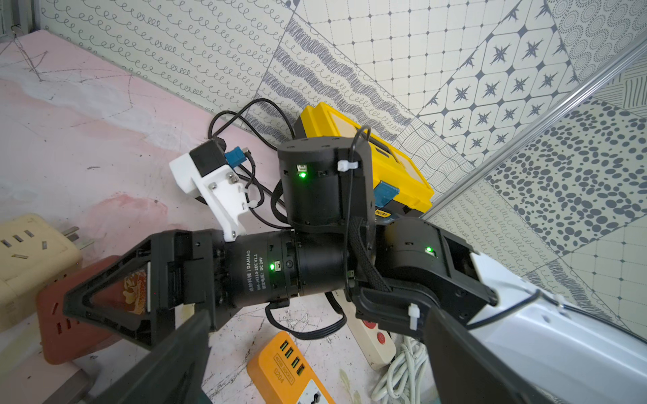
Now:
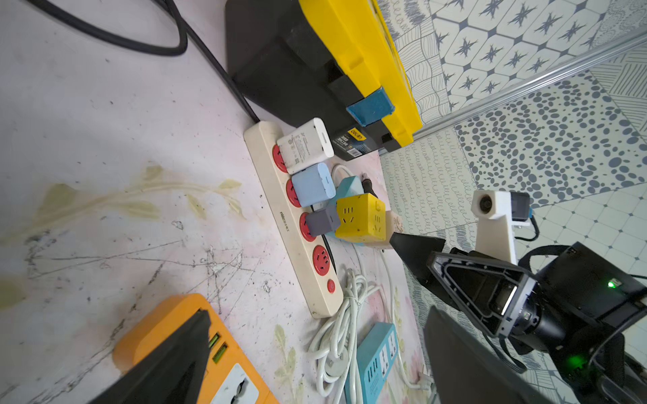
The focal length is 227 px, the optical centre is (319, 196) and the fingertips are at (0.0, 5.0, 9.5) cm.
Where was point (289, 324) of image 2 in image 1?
[350, 370]
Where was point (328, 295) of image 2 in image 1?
[379, 346]
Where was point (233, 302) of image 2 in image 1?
[305, 347]
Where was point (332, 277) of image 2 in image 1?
[381, 331]
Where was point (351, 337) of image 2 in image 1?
[411, 388]
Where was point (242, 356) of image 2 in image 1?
[315, 376]
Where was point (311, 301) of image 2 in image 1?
[367, 353]
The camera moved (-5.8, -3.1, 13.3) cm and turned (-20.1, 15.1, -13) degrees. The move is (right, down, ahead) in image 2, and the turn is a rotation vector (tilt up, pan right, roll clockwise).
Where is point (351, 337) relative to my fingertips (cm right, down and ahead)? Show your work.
Match in image 1: (411, 388)
Lens distortion: small
Without the rotation = (411, 388) rotated by (20.1, -15.1, 13) degrees = (309, 280)
Disparity in y = 280 - 337 = -57 px
Pixels from centre = 280 - 196 = 84 px
Depth = (focal length × move down - pixels from centre × move ahead) / disparity = (227 × (-3.1) - 84 × 13.3) / (-57) = (-703.7 - 1117.2) / (-57) = -1820.9 / (-57) = 31.9 cm
Right of the camera ≈ 4.5 cm
Down from the camera ≈ 18.6 cm
Offset = (right, down, depth) - fingertips = (4.5, 18.6, 31.9) - (0.0, 5.0, 9.5) = (4.5, 13.6, 22.4) cm
Would closing now pinch that exact spot? no
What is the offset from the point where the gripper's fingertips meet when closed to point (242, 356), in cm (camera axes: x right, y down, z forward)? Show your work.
Match in image 1: (315, 376)
Lens distortion: small
Without the rotation = (315, 376) rotated by (20.1, -15.1, 13) degrees = (232, 267)
Disparity in y = 267 - 356 = -89 px
Pixels from centre = 267 - 196 = 71 px
Depth = (focal length × move down - pixels from centre × move ahead) / disparity = (227 × (-3.1) - 71 × 13.3) / (-89) = (-703.7 - 944.3) / (-89) = -1648 / (-89) = 18.5 cm
Right of the camera ≈ -6.2 cm
Down from the camera ≈ 12.2 cm
Offset = (right, down, depth) - fingertips = (-6.2, 12.2, 18.5) - (0.0, 5.0, 9.5) = (-6.2, 7.2, 9.0) cm
Would closing now pinch that exact spot? no
